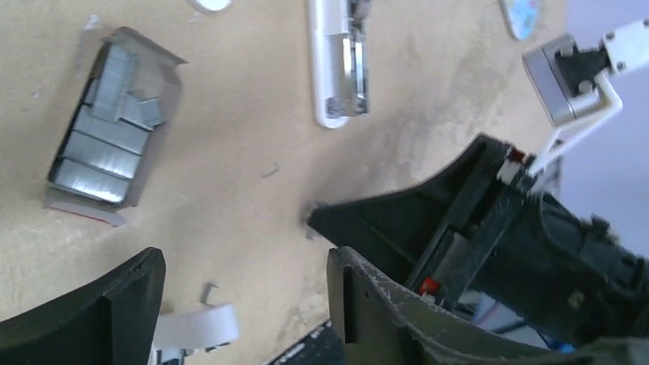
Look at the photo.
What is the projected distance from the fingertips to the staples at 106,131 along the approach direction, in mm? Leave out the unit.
72
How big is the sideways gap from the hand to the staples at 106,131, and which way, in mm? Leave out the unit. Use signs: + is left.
71
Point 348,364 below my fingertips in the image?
yes
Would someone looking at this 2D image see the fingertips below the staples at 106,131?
yes
